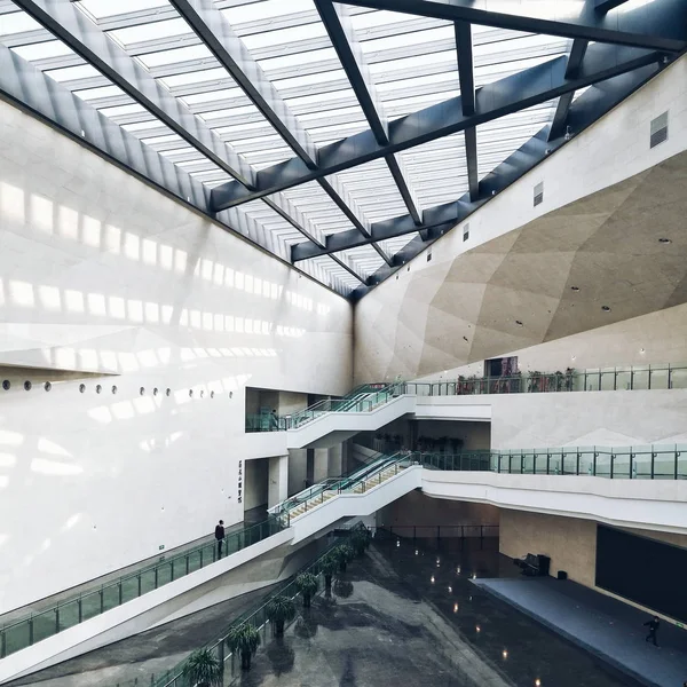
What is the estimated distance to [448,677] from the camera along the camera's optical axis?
13.3 metres

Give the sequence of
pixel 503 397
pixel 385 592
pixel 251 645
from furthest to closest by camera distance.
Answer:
pixel 503 397 → pixel 385 592 → pixel 251 645

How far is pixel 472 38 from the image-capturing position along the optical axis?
38.9 feet

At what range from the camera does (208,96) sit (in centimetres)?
1395

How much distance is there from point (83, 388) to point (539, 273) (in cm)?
1464

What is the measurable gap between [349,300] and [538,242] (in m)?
19.9

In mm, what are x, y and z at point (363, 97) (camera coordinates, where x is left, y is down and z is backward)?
(-433, -5312, -12828)

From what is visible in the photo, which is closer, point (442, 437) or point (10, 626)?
point (10, 626)

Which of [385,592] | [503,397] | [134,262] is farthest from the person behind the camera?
[503,397]

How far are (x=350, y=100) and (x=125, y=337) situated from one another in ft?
27.8

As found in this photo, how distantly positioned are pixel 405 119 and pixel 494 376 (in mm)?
14127

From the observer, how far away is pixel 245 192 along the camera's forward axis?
62.1 feet

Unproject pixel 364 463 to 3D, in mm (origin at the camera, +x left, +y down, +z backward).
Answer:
(-880, 4970, -24641)

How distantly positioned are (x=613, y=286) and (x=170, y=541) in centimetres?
1594

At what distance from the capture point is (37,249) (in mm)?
12938

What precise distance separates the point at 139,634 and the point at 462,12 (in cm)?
1606

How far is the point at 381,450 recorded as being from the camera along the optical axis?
28.0m

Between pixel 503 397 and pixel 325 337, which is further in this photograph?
pixel 325 337

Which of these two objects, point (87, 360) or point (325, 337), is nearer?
point (87, 360)

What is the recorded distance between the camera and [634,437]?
18.3 metres

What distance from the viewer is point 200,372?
19.8 m

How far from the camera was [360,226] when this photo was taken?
2309 cm

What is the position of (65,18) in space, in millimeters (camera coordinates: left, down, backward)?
(4882, -5708, -10430)
